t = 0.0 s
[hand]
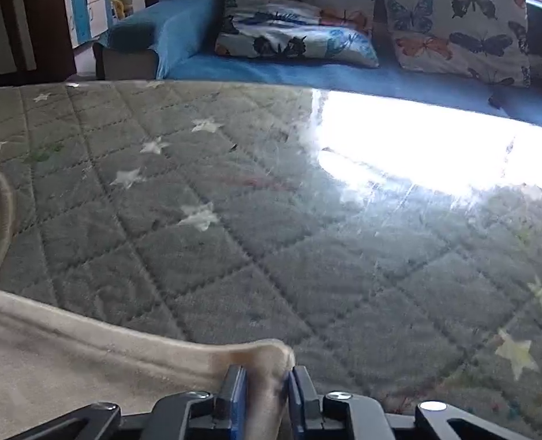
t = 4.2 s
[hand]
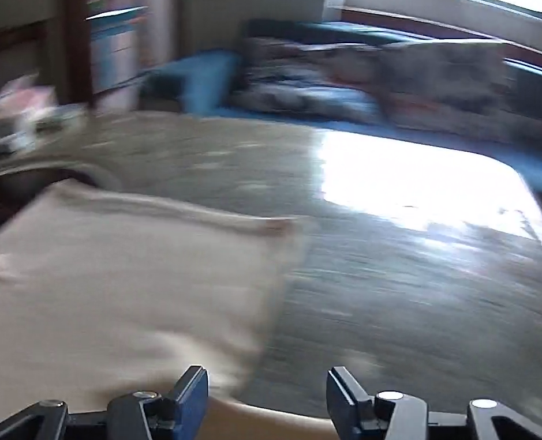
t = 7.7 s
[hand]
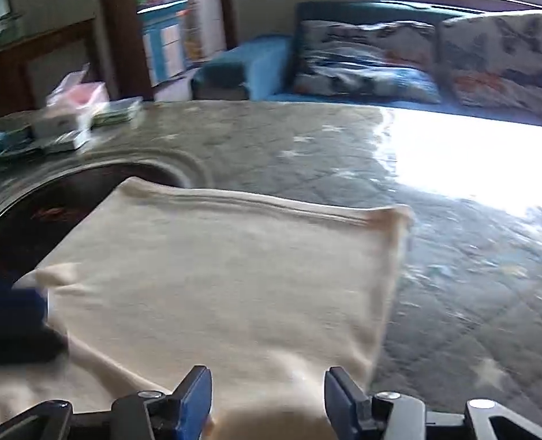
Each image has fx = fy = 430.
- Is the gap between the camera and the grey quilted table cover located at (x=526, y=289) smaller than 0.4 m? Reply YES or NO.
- YES.
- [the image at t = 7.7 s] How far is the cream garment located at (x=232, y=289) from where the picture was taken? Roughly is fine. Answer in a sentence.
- The camera is 0.3 m from the cream garment located at (x=232, y=289).
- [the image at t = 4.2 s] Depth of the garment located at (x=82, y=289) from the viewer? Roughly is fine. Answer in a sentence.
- I'd say 0.3 m.
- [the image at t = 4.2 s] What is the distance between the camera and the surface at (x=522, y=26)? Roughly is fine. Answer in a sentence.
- I'd estimate 2.2 m.
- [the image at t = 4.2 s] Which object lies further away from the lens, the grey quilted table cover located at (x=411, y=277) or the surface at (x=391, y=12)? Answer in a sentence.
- The surface at (x=391, y=12), it's more distant.
